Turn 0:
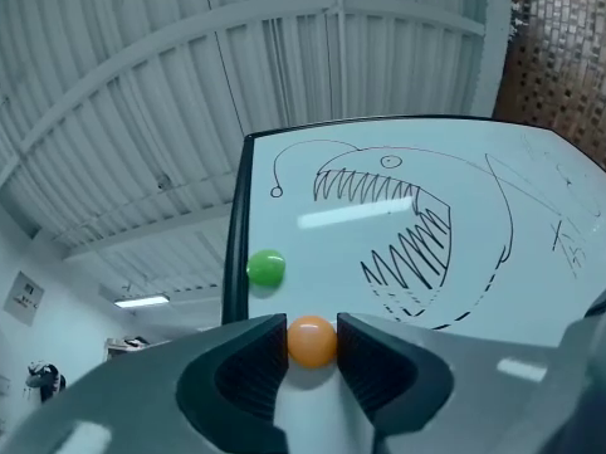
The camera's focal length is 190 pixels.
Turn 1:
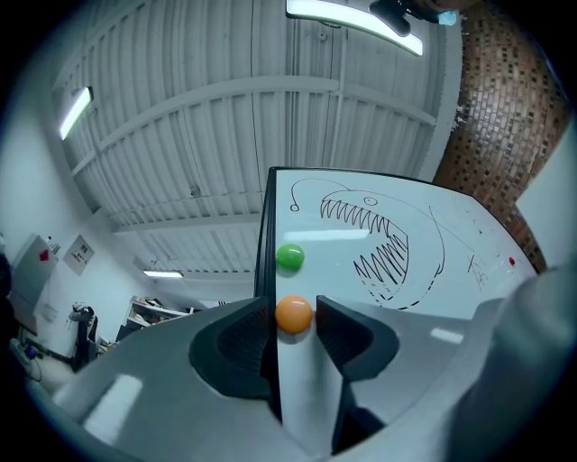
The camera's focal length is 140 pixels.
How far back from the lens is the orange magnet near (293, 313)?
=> 4.3 inches
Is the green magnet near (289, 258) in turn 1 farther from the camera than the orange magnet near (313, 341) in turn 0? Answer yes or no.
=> yes
